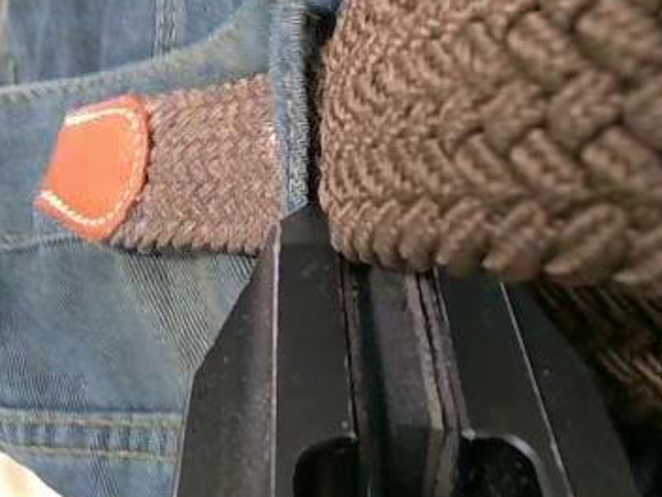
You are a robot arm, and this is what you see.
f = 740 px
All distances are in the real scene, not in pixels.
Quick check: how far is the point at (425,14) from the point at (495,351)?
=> 1.2 inches
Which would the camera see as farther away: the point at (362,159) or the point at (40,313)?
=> the point at (40,313)
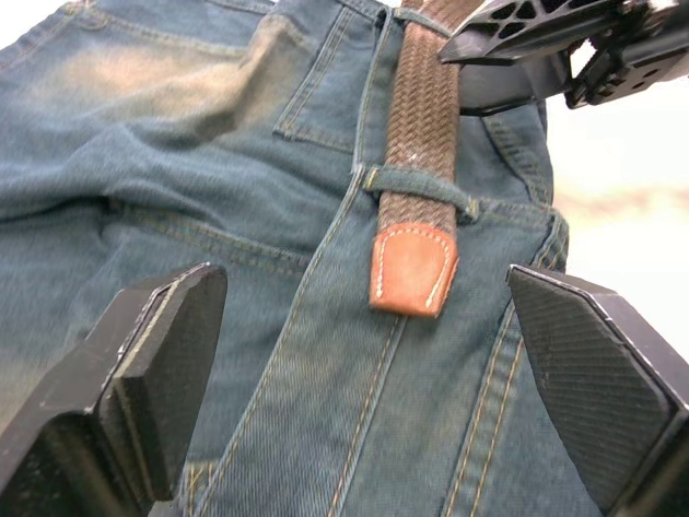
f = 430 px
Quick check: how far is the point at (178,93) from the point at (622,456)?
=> 9.7 inches
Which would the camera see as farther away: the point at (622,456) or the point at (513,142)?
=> the point at (513,142)
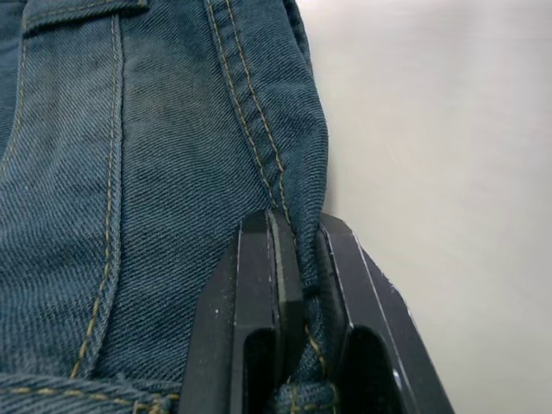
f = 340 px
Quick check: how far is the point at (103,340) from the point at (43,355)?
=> 0.5 inches
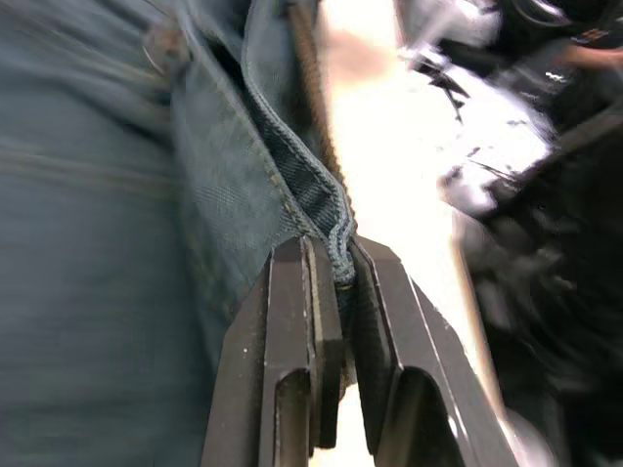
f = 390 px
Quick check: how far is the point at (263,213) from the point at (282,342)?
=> 2.2 inches
